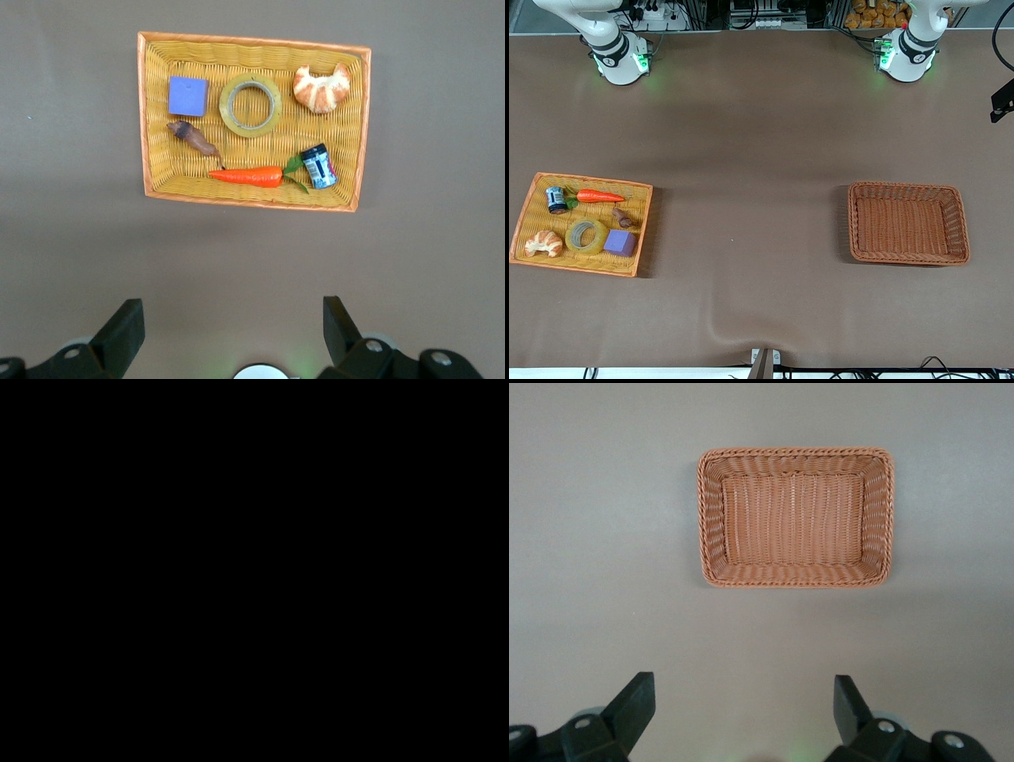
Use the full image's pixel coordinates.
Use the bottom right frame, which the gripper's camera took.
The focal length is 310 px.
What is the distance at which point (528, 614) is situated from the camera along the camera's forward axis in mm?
655

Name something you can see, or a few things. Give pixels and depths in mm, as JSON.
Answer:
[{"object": "table", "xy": [743, 687], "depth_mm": 670}]

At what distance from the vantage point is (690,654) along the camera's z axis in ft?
2.170

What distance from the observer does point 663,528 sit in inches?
24.44

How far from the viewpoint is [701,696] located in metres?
0.676

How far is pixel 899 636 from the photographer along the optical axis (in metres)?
0.644

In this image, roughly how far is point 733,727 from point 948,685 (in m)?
0.482

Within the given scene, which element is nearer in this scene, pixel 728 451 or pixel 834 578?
pixel 728 451

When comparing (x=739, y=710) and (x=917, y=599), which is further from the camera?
(x=739, y=710)

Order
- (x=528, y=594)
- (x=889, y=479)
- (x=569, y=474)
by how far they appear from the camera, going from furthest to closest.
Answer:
(x=528, y=594), (x=569, y=474), (x=889, y=479)

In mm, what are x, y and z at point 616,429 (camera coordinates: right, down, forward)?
(-289, -285, 592)

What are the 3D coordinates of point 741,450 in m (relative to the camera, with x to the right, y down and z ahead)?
(-0.040, -0.221, 0.535)

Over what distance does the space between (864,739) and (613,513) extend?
64.5 centimetres

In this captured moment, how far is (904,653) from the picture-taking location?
649 millimetres

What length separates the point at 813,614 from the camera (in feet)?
2.104

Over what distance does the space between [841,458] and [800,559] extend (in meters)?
0.204

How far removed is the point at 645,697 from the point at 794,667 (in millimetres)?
552

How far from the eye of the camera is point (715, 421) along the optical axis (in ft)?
1.924
